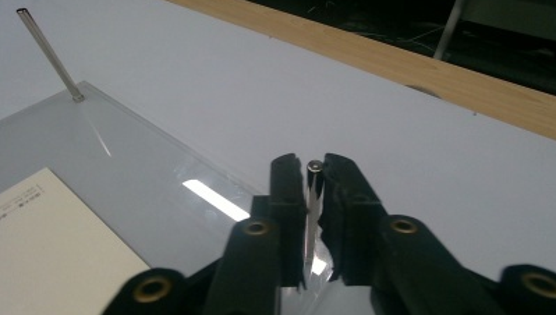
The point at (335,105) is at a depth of 23.8cm.
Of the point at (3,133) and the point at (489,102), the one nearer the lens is the point at (3,133).
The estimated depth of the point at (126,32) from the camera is 32.3cm.
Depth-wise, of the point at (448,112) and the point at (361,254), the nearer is the point at (361,254).
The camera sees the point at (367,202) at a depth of 7.4cm.
